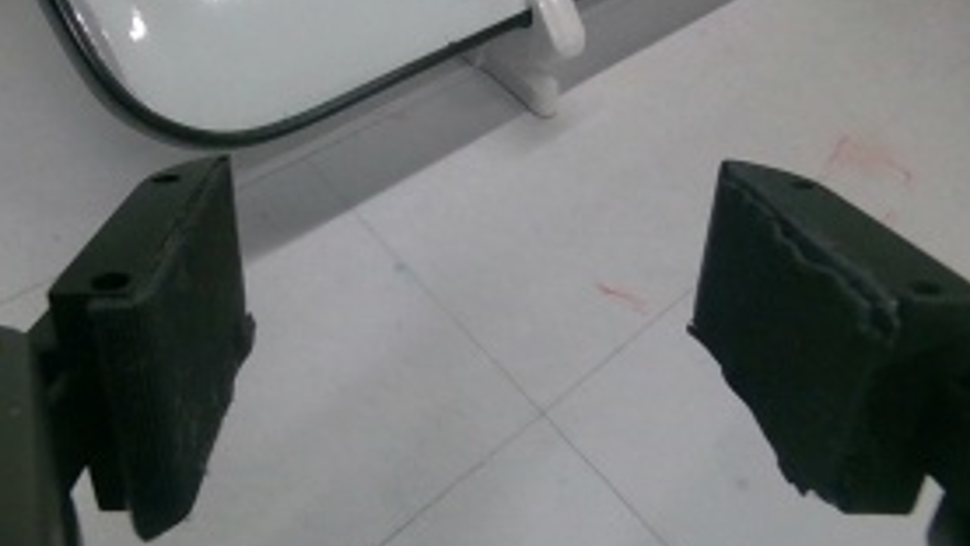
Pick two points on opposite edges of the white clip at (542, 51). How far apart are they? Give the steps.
Physical size ≈ 3.1 cm
Edge pixels: (511, 90), (577, 8)
Size in pixels = √((577 - 511)² + (90 - 8)²) = 105 px
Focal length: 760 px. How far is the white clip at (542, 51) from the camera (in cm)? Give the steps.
Depth = focal length · physical size / size in pixels = 760 · 3.1 / 105 = 22.4 cm
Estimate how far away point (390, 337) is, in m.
0.18
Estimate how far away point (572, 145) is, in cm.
22.6
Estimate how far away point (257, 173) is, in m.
0.20
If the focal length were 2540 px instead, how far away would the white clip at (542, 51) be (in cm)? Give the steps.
Depth = focal length · physical size / size in pixels = 2540 · 3.1 / 105 = 75.0 cm
